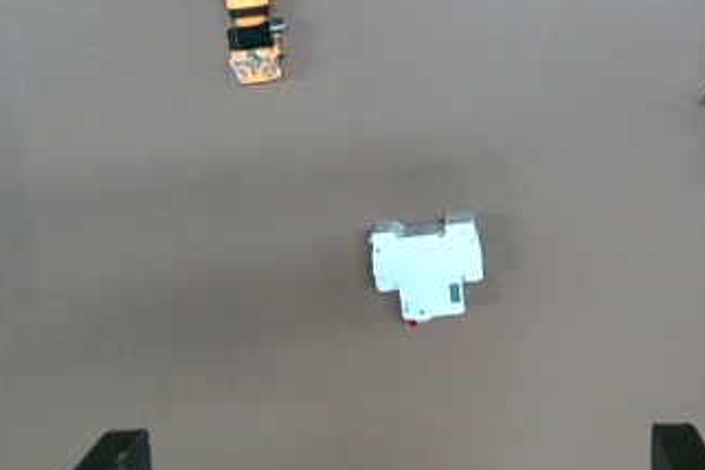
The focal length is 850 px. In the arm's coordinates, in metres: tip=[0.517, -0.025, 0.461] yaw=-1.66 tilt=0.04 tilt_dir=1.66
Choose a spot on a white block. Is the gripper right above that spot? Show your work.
White block: at (433, 264)
Spot straight below the gripper: (458, 136)
Error right in the picture: about -0.018 m
Error up in the picture: about -0.086 m
Picture right, in the arm's axes = (cos(yaw), sin(yaw)) = (cos(-1.66), sin(-1.66)) = (-0.089, -0.996)
Picture up, in the arm's axes = (-sin(yaw), cos(yaw)) = (0.996, -0.089)
Move = error right * picture right + error up * picture up = -0.018 * (-0.089, -0.996) + (-0.086) * (0.996, -0.089) = (-0.084, 0.026) m
Target = tip + move = (0.517, -0.025) + (-0.084, 0.026) = (0.433, 0.001) m
Distance to move = sqrt((-0.084)^2 + 0.026^2) = 0.088 m
Lined up (within 0.02 m)? 0.088 >= 0.02, so no
